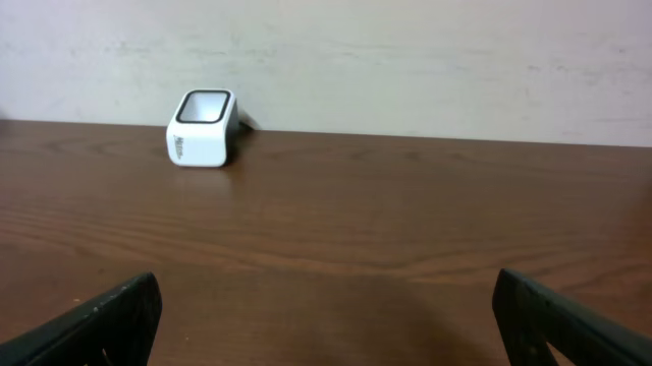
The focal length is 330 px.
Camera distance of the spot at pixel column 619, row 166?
It's about 50.1 cm away.
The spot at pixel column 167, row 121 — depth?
About 63.7 cm from the camera.
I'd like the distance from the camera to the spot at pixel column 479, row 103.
The depth is 55.2 cm.
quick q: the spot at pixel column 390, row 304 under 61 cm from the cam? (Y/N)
Y
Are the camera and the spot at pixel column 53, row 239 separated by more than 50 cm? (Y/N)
N
